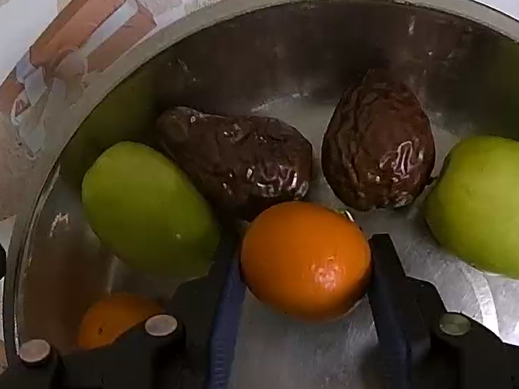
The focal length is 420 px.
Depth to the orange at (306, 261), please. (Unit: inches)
3.9 in
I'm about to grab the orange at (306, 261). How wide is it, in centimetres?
3.4 cm
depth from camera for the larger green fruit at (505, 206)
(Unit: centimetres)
9.7 cm
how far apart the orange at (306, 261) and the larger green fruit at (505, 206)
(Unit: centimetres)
5.2 cm
